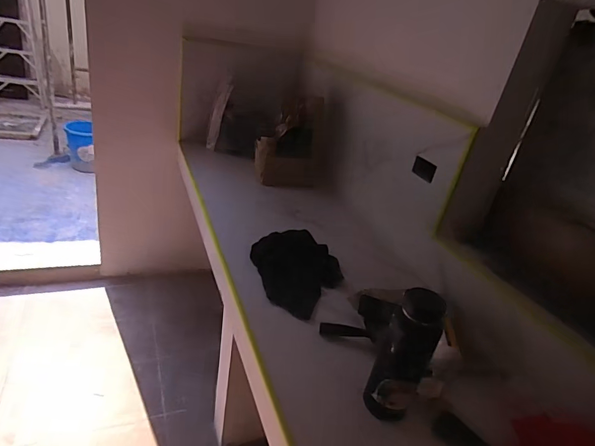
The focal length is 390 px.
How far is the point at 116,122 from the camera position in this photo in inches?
87.30

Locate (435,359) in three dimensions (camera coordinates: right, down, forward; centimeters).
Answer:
(32.2, 31.8, 90.8)

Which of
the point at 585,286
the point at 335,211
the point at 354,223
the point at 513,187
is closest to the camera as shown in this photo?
the point at 585,286

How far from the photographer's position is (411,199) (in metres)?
1.36

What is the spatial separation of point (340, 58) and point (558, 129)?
36.58 inches

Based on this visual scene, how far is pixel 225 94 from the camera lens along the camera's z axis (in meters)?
2.12

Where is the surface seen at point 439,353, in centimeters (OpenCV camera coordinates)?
(33.2, 30.5, 90.9)

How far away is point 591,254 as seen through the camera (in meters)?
1.08

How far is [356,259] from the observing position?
4.917 ft

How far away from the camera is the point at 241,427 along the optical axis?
4.639ft

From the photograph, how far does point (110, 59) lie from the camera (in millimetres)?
2057

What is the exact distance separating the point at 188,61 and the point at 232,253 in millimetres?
1358

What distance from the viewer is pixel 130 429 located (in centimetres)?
161.8

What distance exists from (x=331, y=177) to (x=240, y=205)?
1.533ft

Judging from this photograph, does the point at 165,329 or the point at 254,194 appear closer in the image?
the point at 254,194

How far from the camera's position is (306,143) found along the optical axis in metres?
1.78

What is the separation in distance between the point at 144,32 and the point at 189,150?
676mm

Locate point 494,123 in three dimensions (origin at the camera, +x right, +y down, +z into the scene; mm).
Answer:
(608, -308, 1198)

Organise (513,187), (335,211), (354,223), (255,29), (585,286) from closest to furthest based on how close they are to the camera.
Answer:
(585,286) → (513,187) → (354,223) → (335,211) → (255,29)

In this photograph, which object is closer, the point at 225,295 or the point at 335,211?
the point at 225,295

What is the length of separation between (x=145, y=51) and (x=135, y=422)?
6.090ft

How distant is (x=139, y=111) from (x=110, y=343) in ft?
4.30

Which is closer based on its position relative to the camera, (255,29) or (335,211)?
(335,211)
